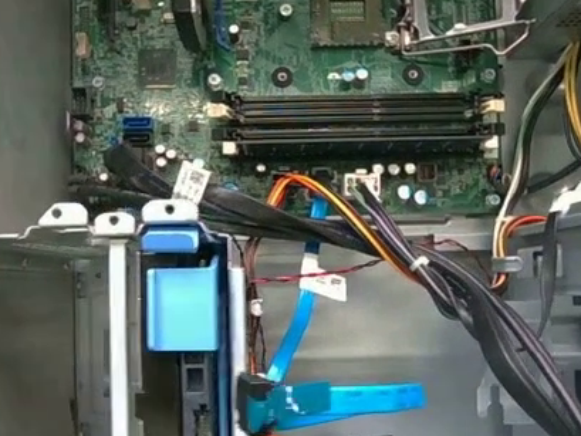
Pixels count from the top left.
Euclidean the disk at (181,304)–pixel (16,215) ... 0.097 m
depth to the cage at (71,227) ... 0.184 m
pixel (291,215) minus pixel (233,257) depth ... 0.062 m
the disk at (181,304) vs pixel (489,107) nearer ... the disk at (181,304)
